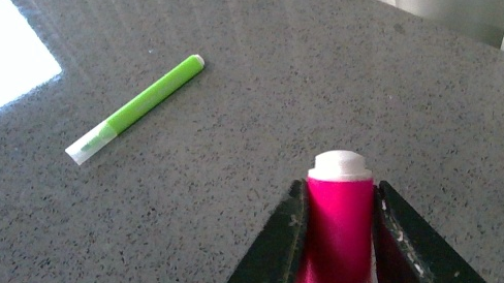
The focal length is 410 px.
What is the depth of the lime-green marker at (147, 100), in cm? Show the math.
Actual span ≈ 13.2 cm
Opposite edges: (72, 157), (202, 59)
Span in pixels = √((202 − 72)² + (157 − 59)²) = 163 px
Depth = focal length × actual span / span in pixels = 410 × 13.2 / 163 = 33.2 cm
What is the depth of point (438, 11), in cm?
39.9
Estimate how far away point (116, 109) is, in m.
0.357
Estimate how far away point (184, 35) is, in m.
0.419
